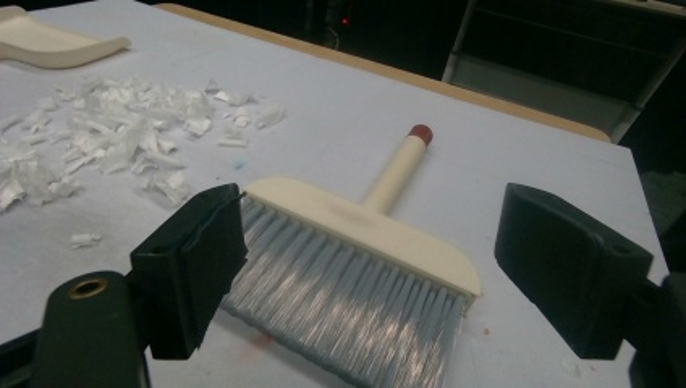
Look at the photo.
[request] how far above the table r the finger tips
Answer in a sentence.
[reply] The tips are 10.4 cm up.
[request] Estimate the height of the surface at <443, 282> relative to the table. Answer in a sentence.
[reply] Its height is 2.1 cm.
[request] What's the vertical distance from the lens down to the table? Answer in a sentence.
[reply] The camera is at 18.0 cm.
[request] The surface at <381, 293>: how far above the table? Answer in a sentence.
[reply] It's 1.5 cm up.
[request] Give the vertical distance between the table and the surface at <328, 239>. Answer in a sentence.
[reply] Its height is 1.6 cm.
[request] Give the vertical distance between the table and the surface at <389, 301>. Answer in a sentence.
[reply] Its height is 1.5 cm.
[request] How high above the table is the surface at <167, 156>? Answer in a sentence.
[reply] It's 0.0 cm up.
